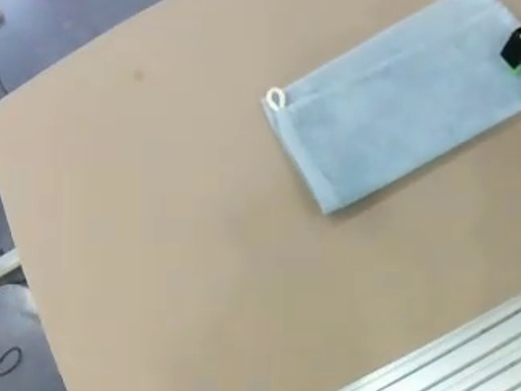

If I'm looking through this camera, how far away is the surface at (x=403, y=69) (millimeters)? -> 728 mm
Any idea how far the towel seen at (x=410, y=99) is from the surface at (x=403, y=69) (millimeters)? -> 43 mm
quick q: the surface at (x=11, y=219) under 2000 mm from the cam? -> yes
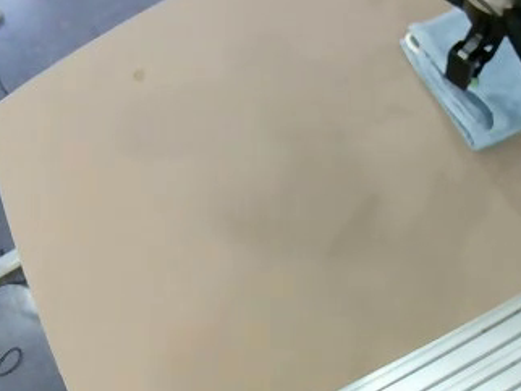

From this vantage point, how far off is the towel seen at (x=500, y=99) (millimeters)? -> 685 mm
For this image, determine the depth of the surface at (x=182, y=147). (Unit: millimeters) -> 762 mm
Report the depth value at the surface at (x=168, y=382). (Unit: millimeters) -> 678 mm
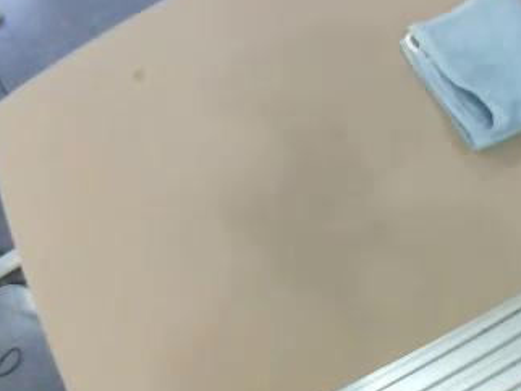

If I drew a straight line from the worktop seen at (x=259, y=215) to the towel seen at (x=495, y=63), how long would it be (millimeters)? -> 362 mm
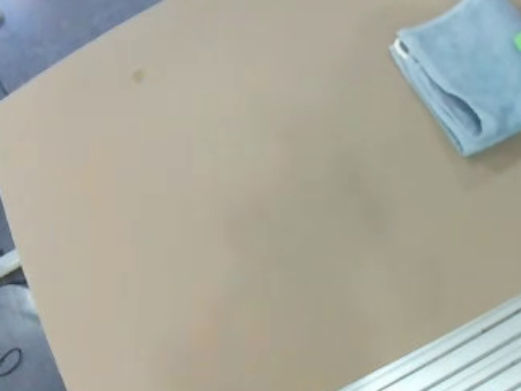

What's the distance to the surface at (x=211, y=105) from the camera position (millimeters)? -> 771 mm
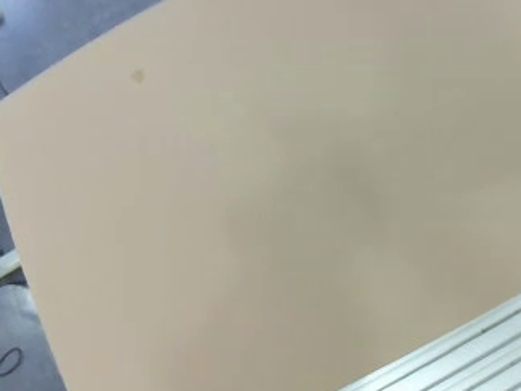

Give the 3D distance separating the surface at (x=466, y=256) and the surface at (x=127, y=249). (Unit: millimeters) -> 419 mm
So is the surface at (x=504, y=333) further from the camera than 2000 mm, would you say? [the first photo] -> no
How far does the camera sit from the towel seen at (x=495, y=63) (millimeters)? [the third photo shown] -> 707 mm
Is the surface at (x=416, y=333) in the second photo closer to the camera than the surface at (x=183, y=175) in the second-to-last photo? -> yes
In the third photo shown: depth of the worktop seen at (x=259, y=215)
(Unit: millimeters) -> 713 mm
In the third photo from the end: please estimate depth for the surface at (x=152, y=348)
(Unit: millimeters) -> 694 mm
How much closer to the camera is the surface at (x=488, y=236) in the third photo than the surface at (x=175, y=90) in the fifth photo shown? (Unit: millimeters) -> 141 mm
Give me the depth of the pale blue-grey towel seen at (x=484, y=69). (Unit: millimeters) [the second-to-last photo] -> 690 mm
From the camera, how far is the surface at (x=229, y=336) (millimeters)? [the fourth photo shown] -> 679 mm
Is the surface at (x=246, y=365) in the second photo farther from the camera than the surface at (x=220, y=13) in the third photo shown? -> no
